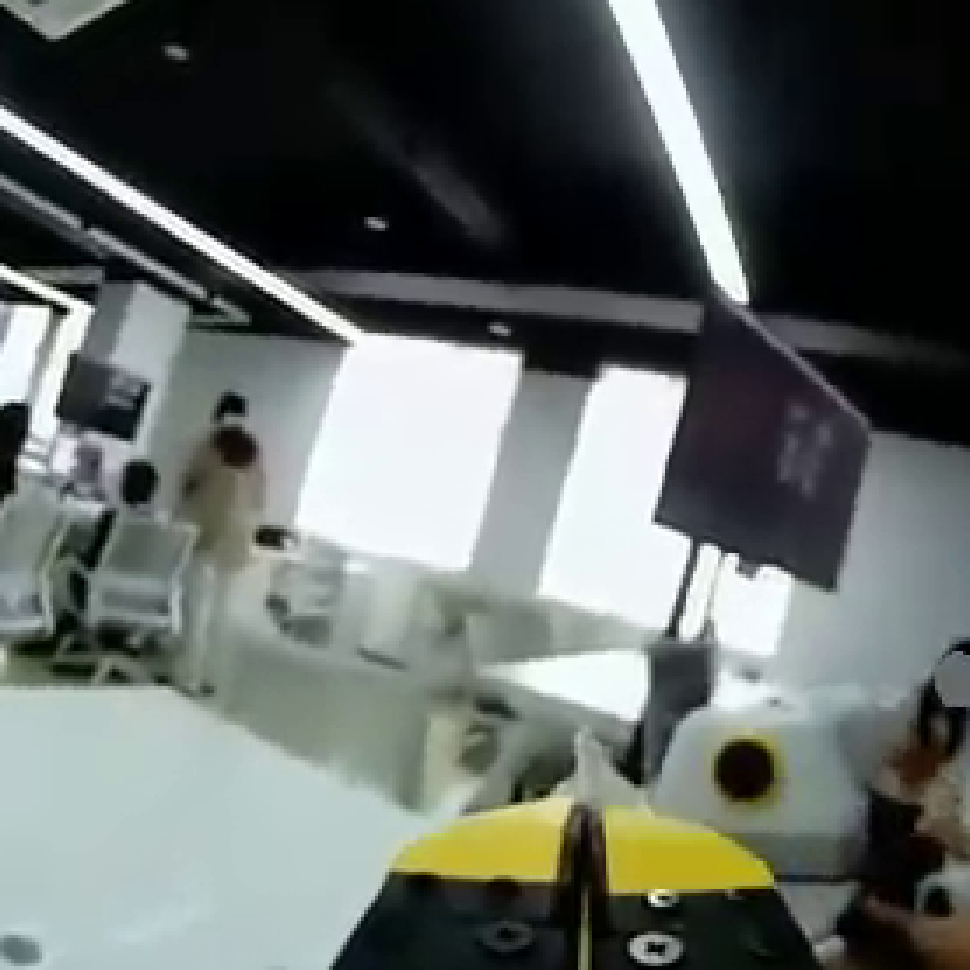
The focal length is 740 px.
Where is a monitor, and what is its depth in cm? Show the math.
Location: (772, 453)
Endpoints: (742, 560), (795, 353)
Size in the image = sqrt((795 - 742)^2 + (560 - 353)^2) = 214 px
Actual size: about 35.0 cm
Distance = focal length * actual size / size in the image = 740 * 35.0 / 214 = 121.0 cm
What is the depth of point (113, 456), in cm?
332.3
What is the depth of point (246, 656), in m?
1.23
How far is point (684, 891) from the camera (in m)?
0.08
